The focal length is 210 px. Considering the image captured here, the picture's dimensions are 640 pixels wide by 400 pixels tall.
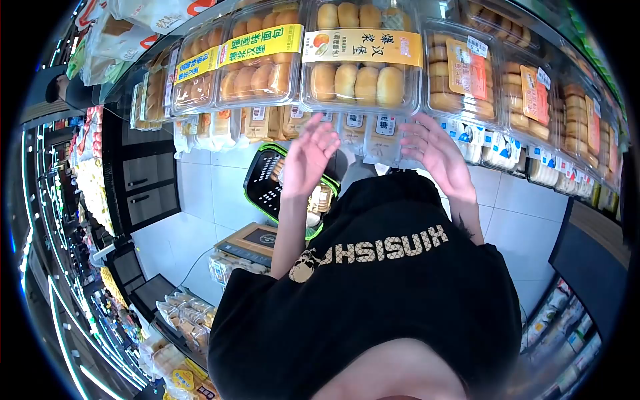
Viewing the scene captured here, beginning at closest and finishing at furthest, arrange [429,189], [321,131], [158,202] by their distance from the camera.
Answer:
1. [321,131]
2. [429,189]
3. [158,202]

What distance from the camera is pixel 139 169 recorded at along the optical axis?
55.89 inches

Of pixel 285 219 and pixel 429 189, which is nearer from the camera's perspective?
pixel 285 219

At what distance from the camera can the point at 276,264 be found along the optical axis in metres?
0.391

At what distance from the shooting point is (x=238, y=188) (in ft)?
5.771

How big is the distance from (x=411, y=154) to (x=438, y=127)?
0.061 metres

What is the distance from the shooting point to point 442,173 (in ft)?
0.912

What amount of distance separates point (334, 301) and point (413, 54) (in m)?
0.332

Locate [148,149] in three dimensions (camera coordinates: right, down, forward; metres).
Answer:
(-1.809, -0.516, 1.481)

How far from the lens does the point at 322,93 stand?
0.885 ft

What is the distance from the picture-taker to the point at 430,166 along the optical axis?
0.292 m

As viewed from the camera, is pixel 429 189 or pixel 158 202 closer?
pixel 429 189

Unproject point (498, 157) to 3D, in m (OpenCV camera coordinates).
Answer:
(0.554, -0.136, 0.471)

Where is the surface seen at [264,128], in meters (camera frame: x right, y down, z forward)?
(-0.219, -0.258, 0.685)

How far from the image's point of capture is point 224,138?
0.691 meters

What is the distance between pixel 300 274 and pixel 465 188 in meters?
0.272

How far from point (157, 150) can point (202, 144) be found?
4.542 feet

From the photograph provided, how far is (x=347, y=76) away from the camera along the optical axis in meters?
0.245

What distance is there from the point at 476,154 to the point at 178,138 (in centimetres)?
124.5

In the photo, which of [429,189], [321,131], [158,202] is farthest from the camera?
[158,202]

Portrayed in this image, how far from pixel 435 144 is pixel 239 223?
199.2 centimetres

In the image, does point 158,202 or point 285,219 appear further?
point 158,202

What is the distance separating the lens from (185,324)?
696 mm
